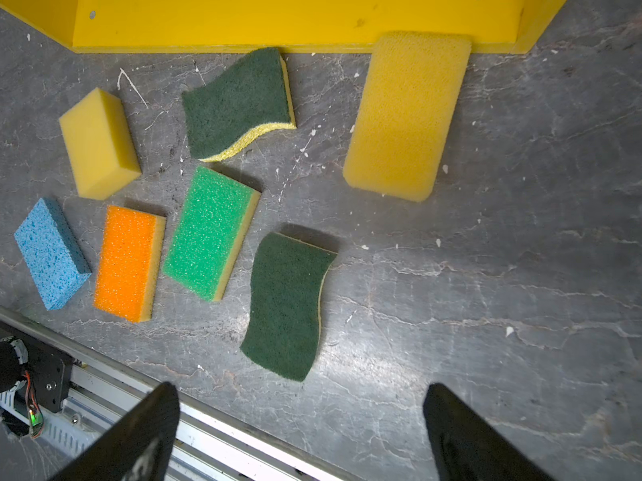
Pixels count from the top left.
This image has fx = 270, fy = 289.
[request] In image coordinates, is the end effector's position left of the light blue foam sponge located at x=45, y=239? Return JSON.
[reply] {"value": false}
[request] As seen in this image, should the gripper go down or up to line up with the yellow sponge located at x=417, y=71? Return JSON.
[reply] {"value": "up"}
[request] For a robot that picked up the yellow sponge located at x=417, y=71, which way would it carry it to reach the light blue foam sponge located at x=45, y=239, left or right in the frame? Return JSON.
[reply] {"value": "left"}
